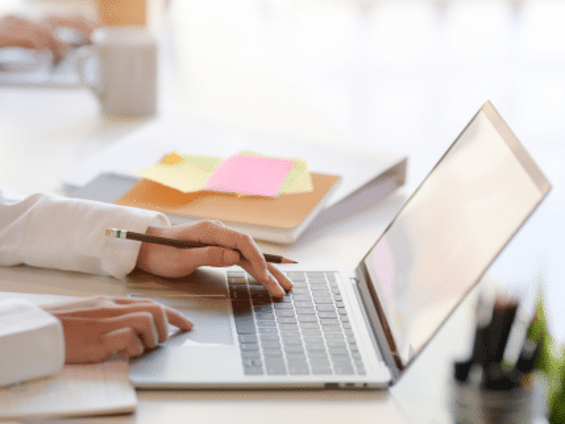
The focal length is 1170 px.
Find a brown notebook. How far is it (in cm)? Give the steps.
Pixel: (231, 204)
Endpoints: (115, 202), (318, 204)
Span in pixels = √((318 − 115)² + (204 − 202)²) = 203 px
Real span ≈ 20.8 cm
Distance from the camera = focal length × real span ÷ span in pixels = 1170 × 20.8 ÷ 203 = 119.9 cm
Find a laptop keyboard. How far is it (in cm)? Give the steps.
Pixel: (294, 327)
Endpoints: (232, 303), (361, 357)
Span in pixels = √((361 − 232)² + (357 − 303)²) = 140 px
Real span ≈ 11.8 cm
Distance from the camera = focal length × real span ÷ span in pixels = 1170 × 11.8 ÷ 140 = 98.6 cm
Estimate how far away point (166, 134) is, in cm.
141.4
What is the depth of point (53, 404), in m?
0.882
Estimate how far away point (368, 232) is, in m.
1.217
